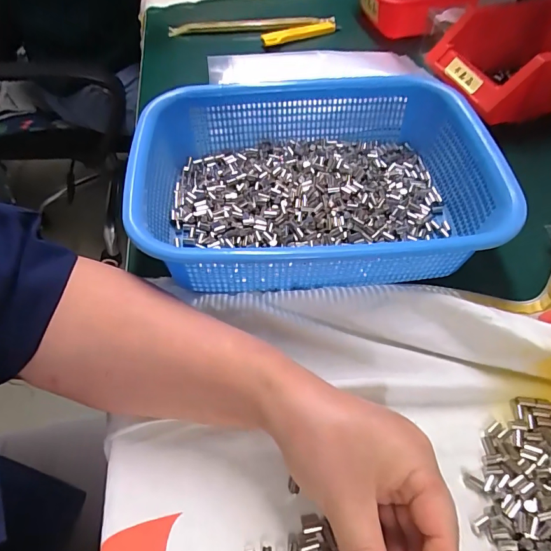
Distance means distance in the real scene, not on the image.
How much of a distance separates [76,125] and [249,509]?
101.1 centimetres

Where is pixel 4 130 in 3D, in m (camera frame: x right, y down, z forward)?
(-0.663, -0.355, 1.005)

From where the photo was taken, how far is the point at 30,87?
1019 millimetres

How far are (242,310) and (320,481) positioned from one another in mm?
138

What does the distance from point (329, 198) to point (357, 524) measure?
9.96 inches

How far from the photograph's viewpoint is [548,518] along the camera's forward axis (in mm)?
236

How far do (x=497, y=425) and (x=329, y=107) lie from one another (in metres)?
0.305

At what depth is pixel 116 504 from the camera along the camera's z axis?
251 millimetres

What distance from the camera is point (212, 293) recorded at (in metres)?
0.326

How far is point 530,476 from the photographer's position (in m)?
0.251

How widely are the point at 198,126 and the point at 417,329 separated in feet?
0.904

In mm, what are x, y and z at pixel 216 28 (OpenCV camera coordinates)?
(-86, -358, 598)

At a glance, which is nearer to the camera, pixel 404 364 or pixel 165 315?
pixel 165 315

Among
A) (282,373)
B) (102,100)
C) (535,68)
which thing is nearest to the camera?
(282,373)

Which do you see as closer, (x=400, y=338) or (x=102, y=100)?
(x=400, y=338)

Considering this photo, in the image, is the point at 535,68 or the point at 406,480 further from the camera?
the point at 535,68

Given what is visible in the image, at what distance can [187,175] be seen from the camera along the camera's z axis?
0.406 m

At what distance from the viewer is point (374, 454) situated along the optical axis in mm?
199

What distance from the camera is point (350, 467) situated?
19.9 centimetres

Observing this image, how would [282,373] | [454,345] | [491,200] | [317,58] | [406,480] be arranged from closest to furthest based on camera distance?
[406,480], [282,373], [454,345], [491,200], [317,58]

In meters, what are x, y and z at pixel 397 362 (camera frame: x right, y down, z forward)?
(0.086, 0.061, 0.289)

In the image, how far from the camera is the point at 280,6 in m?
0.712

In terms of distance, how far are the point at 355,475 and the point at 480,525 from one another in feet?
0.345
